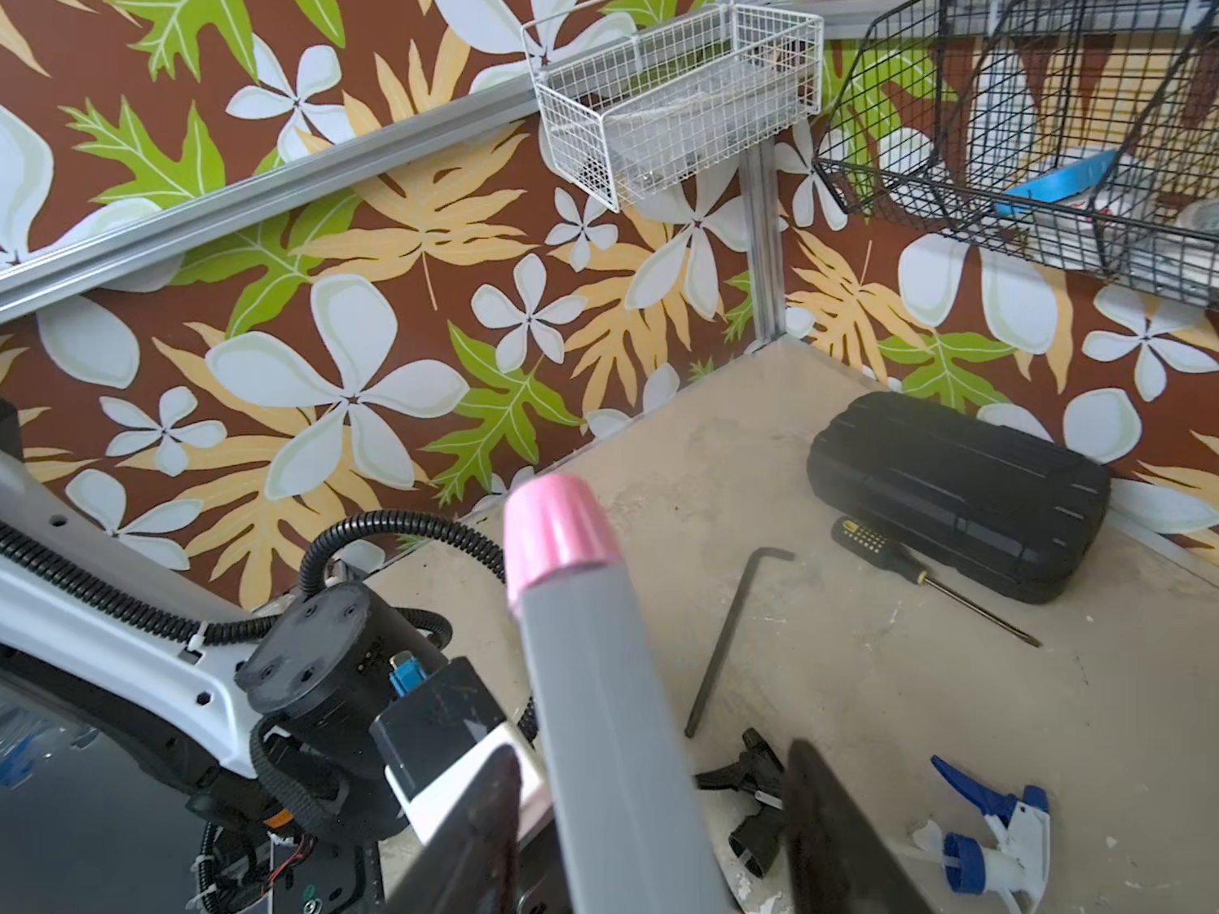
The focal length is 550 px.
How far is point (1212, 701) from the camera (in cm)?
40.7
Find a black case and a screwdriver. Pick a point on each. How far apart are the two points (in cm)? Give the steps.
Black case: at (979, 494), depth ~ 49.6 cm
Screwdriver: at (859, 538), depth ~ 55.0 cm
Gap across the image ~ 9.8 cm
Depth gap = 55.0 - 49.6 = 5.4 cm
Distance = sqrt(gap across the image**2 + depth gap**2) = sqrt(9.8**2 + 5.4**2) = 11.2 cm
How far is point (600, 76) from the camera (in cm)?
60.0
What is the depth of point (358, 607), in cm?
22.4
